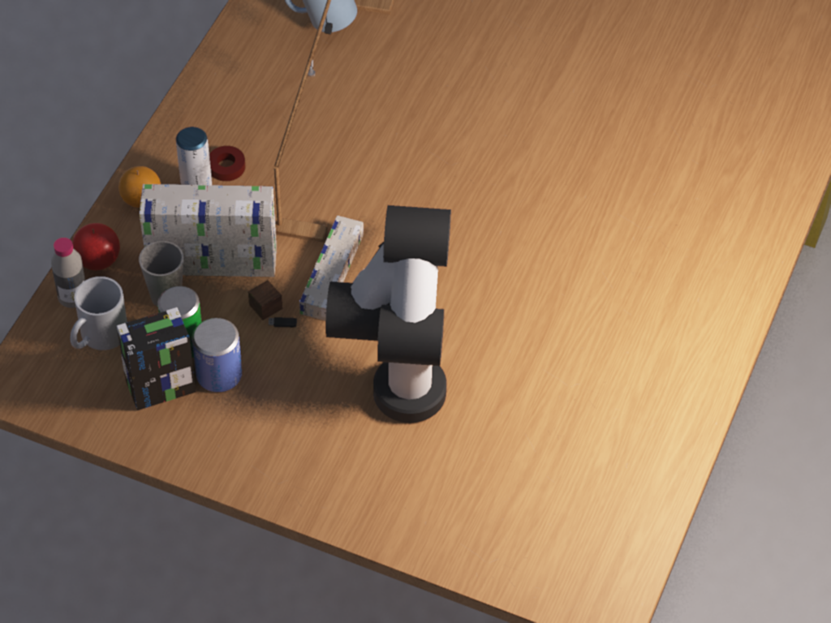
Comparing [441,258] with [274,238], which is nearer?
[441,258]

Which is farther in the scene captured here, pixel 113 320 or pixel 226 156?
pixel 226 156

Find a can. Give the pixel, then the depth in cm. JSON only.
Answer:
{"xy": [193, 156], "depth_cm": 367.1}

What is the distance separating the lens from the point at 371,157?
12.542 feet

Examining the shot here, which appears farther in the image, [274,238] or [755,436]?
[755,436]

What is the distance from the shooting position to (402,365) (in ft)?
11.183

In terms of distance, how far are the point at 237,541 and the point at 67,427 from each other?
0.992m

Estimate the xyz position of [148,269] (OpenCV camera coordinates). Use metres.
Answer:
(-0.440, -0.069, 3.599)

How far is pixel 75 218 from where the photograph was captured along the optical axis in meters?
4.901

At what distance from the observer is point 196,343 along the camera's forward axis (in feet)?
11.308

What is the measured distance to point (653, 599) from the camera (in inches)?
130.34

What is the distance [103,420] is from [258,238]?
392 millimetres

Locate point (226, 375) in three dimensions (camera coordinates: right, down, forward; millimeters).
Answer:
(-302, 102, 3488)

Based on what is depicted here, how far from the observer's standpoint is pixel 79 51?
5.203m

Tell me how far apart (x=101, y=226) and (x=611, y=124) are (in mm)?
924

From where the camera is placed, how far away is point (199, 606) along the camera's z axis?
14.186 feet

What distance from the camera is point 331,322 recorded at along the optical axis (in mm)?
3408

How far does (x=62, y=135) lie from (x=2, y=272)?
41.1 centimetres
